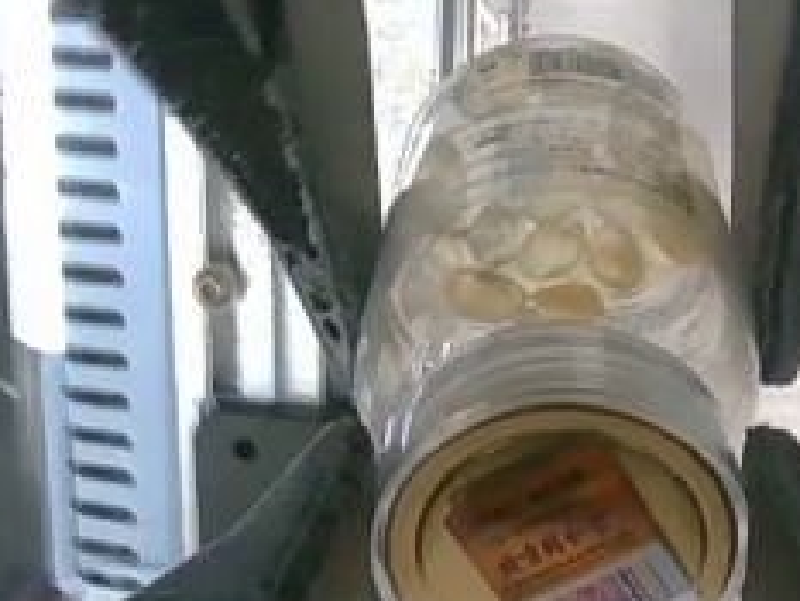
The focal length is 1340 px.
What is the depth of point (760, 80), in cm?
15.9
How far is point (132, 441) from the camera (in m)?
0.348
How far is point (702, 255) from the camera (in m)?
0.163
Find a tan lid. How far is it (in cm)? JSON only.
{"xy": [557, 547], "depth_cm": 14.0}
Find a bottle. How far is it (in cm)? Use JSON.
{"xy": [557, 372], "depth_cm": 13.7}
